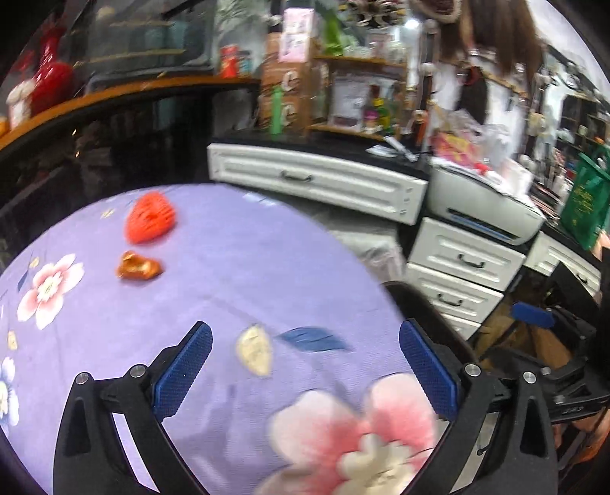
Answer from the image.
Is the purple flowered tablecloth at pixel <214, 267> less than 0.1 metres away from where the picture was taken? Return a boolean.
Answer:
false
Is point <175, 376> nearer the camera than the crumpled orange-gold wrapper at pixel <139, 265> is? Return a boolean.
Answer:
true
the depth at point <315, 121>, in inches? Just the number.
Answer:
32.1
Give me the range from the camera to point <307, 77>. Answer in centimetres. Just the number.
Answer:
74.2
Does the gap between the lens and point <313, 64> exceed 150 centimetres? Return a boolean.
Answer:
false
